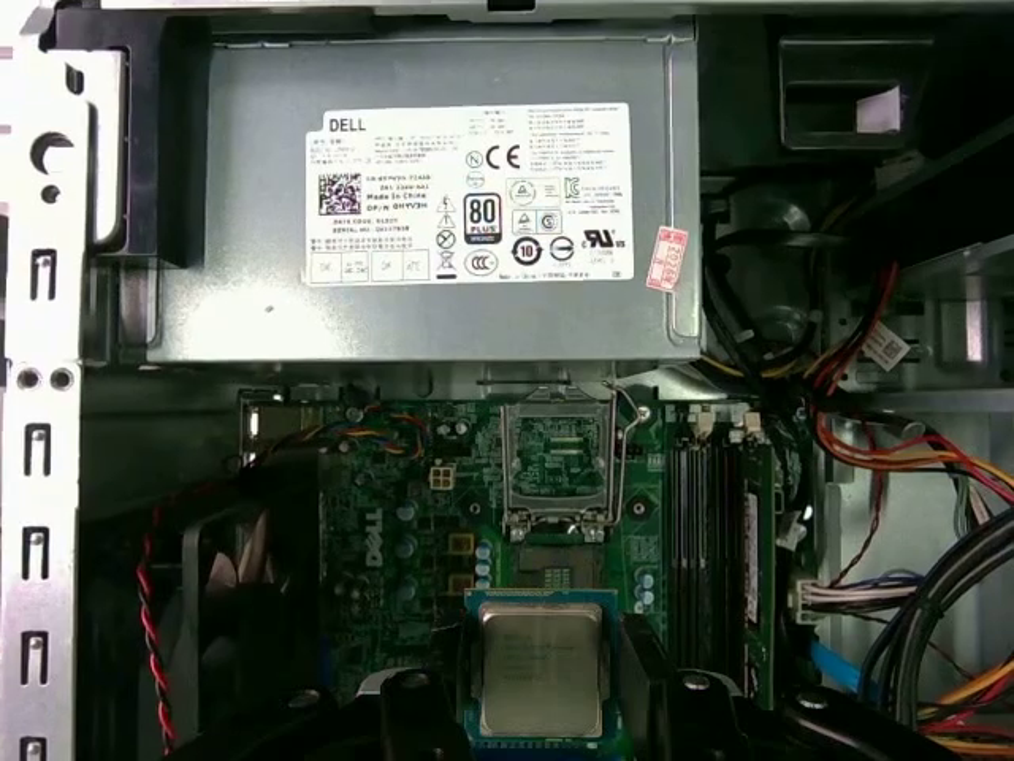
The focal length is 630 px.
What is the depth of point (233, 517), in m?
0.171
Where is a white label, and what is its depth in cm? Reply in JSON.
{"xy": [469, 194], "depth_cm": 14.9}
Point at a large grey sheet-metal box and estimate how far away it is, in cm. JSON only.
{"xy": [241, 305], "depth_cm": 14.9}
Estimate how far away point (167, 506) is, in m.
0.161
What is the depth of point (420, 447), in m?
0.288
